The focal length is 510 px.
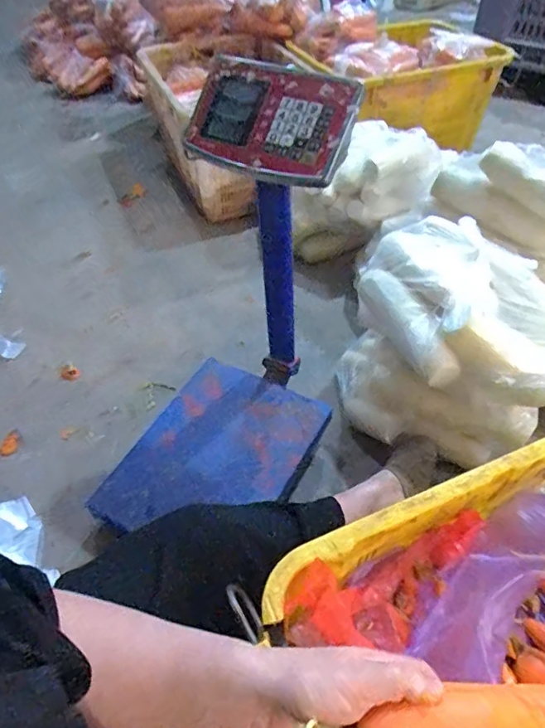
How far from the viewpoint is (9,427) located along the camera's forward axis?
107.9cm

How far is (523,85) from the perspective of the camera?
207.4 cm

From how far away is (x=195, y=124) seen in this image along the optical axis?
732 millimetres

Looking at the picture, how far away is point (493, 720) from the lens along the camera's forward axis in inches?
12.41

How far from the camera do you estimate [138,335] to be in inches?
51.02

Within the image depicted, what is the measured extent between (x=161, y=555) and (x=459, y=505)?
1.362 feet

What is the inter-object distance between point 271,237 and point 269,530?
478 mm

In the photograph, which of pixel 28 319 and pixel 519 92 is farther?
pixel 519 92

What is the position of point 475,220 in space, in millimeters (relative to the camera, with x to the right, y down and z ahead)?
(408, -286, 1017)

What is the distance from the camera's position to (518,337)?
0.821m

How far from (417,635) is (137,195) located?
195.9 cm

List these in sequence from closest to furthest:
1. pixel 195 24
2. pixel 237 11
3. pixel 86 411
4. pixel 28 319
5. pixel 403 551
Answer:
pixel 403 551 < pixel 86 411 < pixel 28 319 < pixel 237 11 < pixel 195 24

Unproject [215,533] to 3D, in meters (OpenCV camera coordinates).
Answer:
(-0.085, 0.254, 0.759)

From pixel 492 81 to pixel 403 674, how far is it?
1928 mm

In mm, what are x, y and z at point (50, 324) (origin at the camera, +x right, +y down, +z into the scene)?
(-570, -101, 1304)

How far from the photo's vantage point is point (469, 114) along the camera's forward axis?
1.733m

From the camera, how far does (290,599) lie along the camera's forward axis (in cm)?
50.5

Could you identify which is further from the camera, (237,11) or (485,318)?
(237,11)

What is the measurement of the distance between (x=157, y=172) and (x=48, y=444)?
1.452m

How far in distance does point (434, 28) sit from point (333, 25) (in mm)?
373

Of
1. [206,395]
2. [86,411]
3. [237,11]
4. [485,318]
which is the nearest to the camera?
[485,318]

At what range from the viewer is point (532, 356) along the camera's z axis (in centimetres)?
81.8

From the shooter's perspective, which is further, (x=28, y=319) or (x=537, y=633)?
(x=28, y=319)
